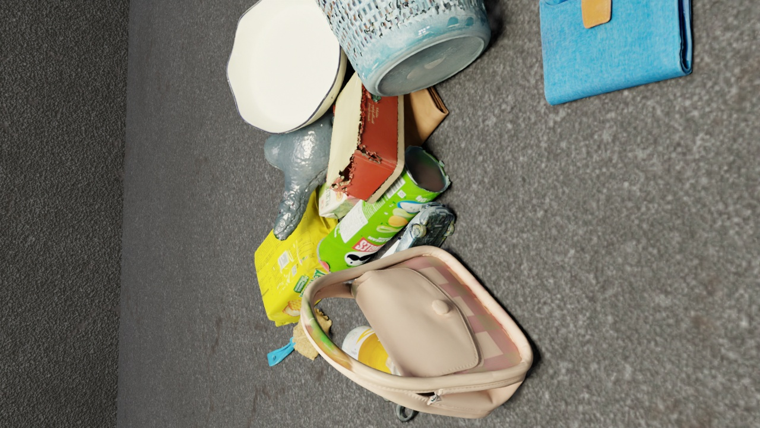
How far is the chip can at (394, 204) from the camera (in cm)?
73.7
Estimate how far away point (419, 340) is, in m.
0.511
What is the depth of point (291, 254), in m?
0.902
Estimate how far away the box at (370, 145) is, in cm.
68.2
